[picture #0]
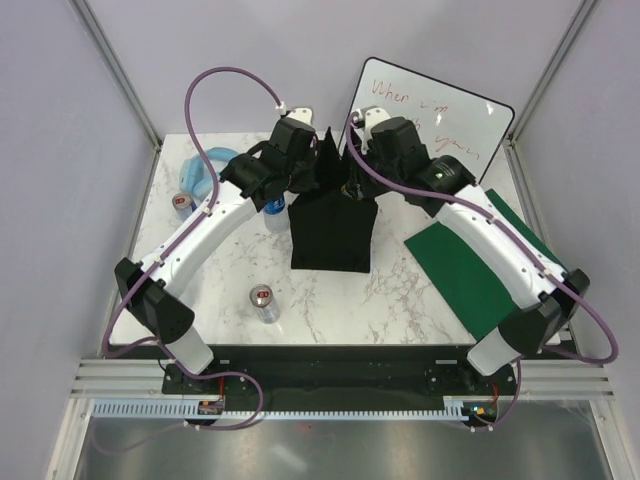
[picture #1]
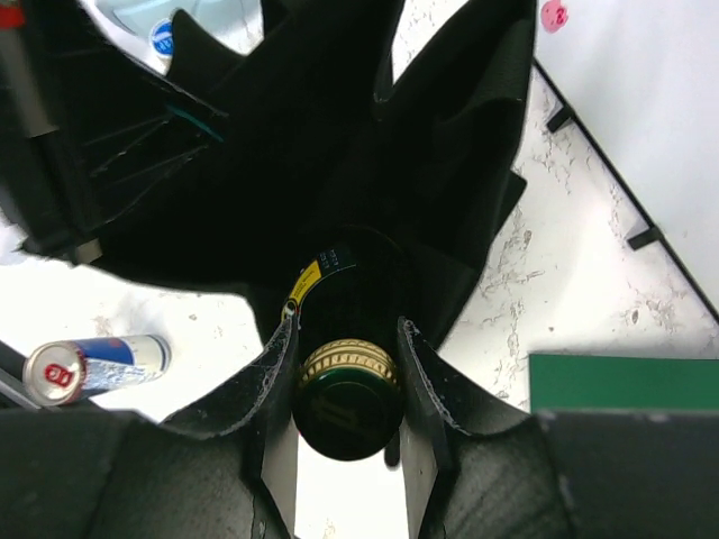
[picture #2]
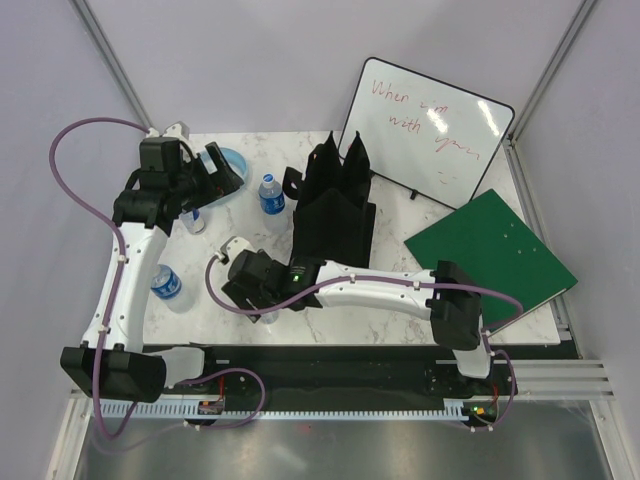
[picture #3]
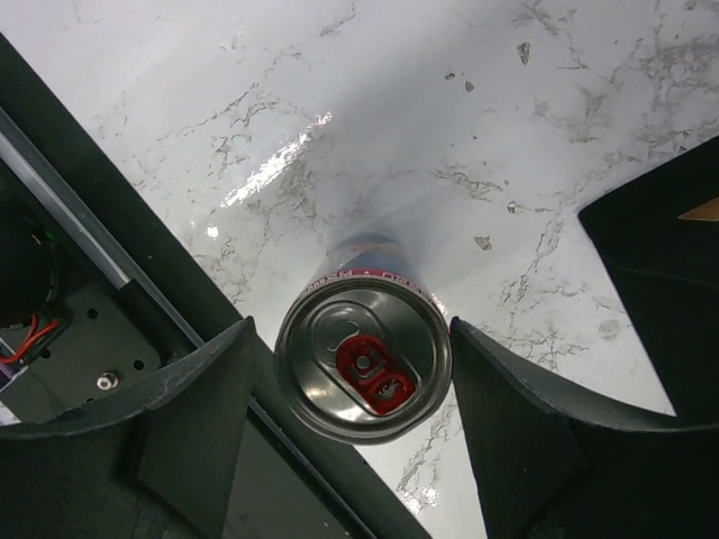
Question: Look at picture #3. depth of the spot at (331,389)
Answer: Roughly 13.3 cm from the viewpoint.

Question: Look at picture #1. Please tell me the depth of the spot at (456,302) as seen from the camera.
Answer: About 19.7 cm.

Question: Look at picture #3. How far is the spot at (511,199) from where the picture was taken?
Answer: Roughly 24.9 cm.

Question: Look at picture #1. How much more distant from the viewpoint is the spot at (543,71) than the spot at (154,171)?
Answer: That's about 25.4 cm.

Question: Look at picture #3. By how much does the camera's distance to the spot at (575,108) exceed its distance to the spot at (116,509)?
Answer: 17.4 cm, approximately.

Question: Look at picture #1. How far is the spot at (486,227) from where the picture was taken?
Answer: Depth: 19.6 cm.

